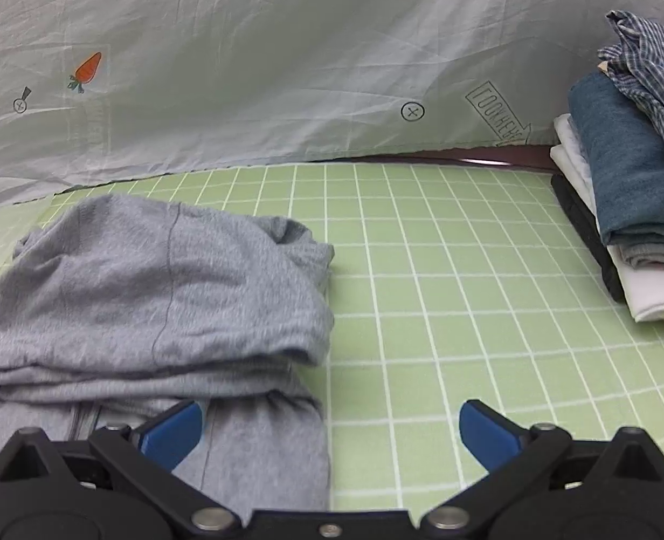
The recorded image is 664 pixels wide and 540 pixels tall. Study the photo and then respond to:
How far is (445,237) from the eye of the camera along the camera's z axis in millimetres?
391

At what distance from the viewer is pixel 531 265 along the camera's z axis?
0.36 meters

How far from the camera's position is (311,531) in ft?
0.17

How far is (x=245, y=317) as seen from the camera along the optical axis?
22.9 centimetres

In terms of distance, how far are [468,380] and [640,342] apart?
7.17 inches

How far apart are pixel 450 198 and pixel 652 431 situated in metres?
0.33

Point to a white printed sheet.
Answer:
(272, 48)

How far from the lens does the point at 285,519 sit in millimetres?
53

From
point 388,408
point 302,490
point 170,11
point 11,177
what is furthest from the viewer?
point 11,177

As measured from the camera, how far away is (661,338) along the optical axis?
0.28 metres

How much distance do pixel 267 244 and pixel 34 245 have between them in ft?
0.62

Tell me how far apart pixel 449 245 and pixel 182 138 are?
38.7 cm

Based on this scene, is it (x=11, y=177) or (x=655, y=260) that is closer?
(x=655, y=260)

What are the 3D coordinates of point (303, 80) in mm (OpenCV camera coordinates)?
(-37, -242, 473)

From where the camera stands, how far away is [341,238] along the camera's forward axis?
388mm

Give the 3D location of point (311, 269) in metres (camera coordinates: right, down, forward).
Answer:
(-0.015, 0.000, 0.301)

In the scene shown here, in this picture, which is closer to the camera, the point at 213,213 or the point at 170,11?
the point at 213,213

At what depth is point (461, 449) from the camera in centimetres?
21.6
